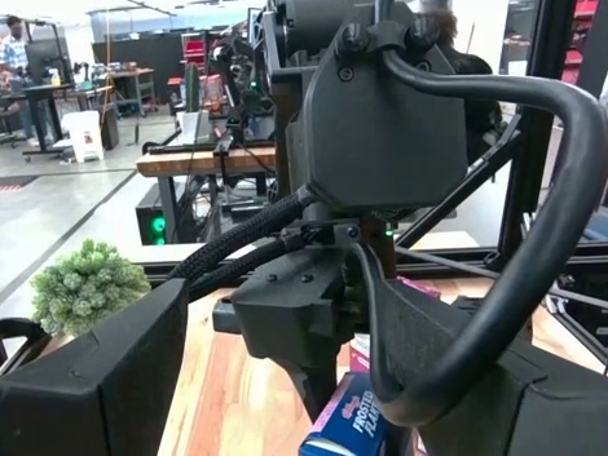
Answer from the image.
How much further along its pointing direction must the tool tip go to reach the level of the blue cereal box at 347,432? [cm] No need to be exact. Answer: 9 centimetres
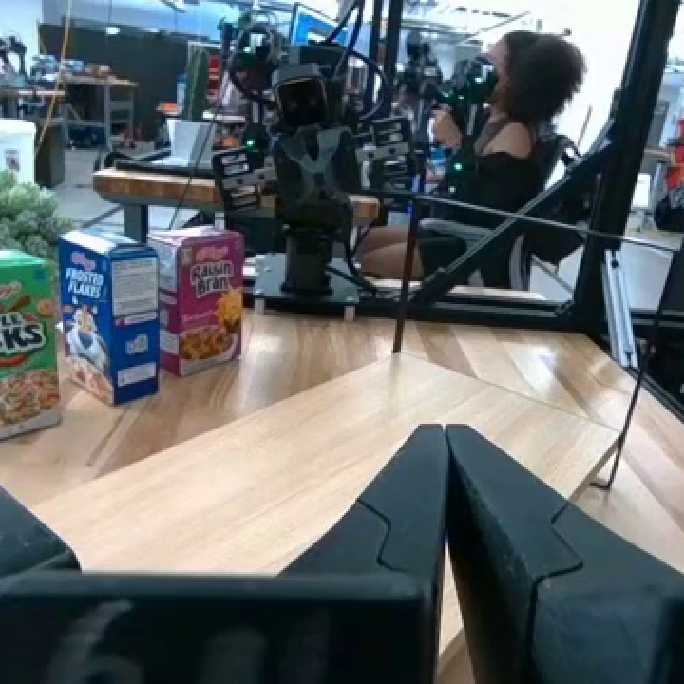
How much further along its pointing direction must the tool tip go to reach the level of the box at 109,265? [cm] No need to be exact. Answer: 34 centimetres
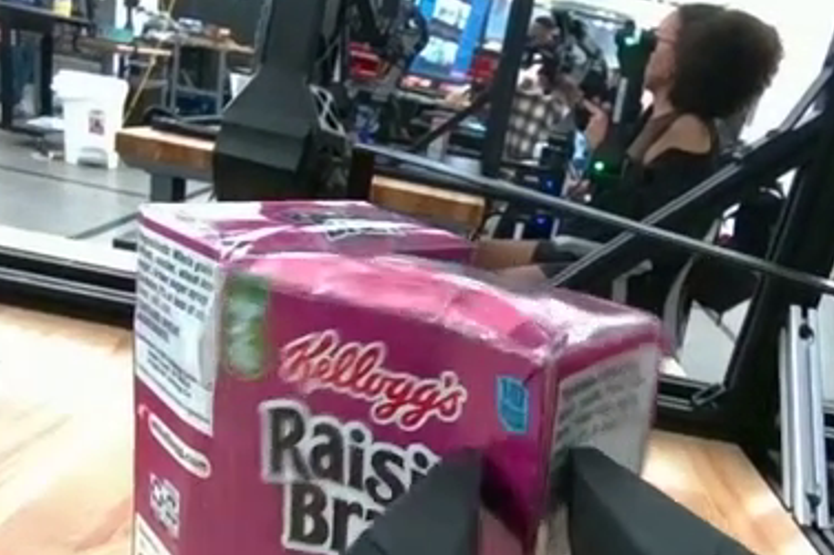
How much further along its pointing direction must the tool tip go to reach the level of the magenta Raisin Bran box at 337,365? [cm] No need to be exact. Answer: 2 centimetres
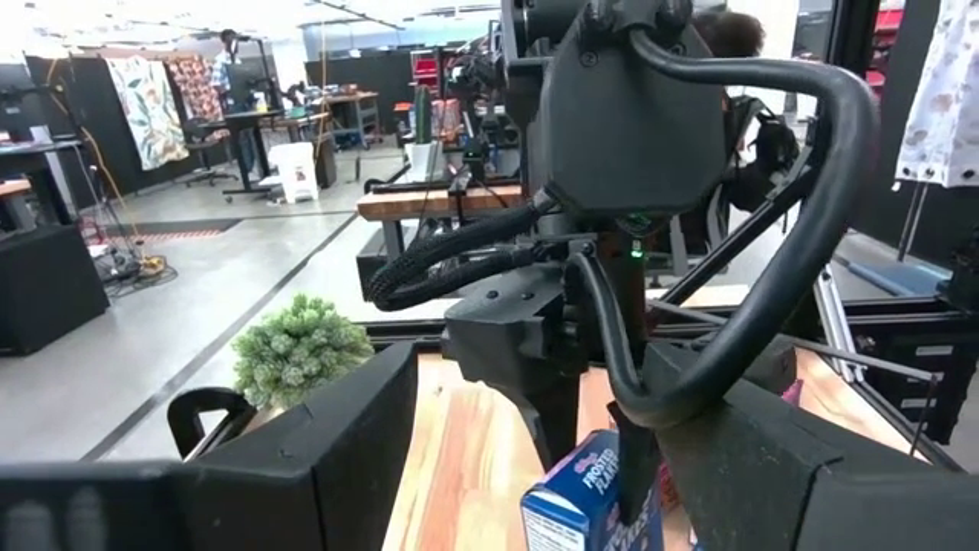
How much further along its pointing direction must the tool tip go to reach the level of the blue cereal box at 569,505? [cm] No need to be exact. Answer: 8 centimetres
